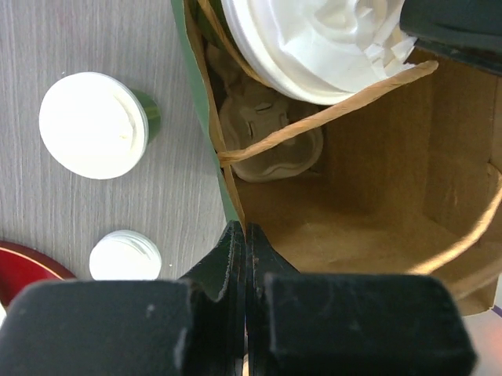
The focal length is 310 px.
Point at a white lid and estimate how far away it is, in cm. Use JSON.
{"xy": [92, 119], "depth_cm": 25.3}
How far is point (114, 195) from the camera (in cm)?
39.6
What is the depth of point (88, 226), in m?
0.409
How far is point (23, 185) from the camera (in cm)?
39.1
